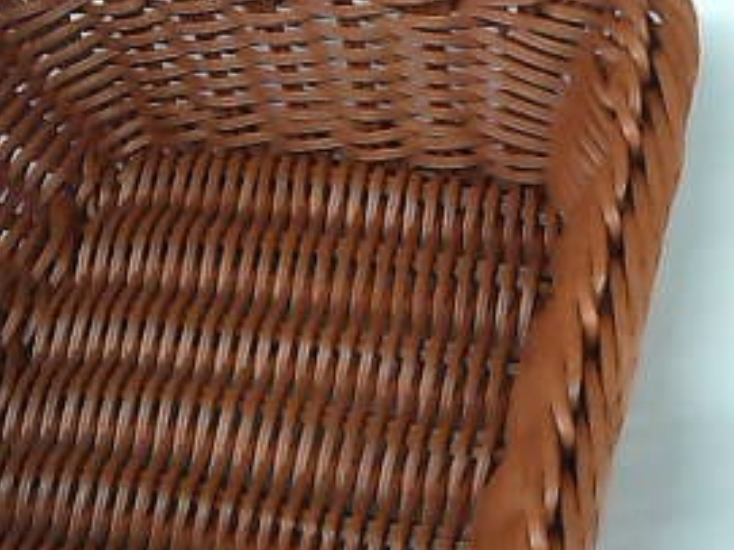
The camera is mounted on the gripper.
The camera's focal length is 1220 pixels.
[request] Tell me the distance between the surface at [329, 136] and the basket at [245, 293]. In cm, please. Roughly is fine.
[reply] 5
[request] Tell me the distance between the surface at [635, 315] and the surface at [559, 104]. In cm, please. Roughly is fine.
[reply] 7
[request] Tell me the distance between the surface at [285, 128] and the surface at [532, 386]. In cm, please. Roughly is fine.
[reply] 13
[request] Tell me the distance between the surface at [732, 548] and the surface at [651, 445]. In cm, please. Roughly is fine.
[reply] 3
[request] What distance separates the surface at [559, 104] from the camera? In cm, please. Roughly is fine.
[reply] 28
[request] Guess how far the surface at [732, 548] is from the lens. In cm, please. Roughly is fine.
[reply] 26
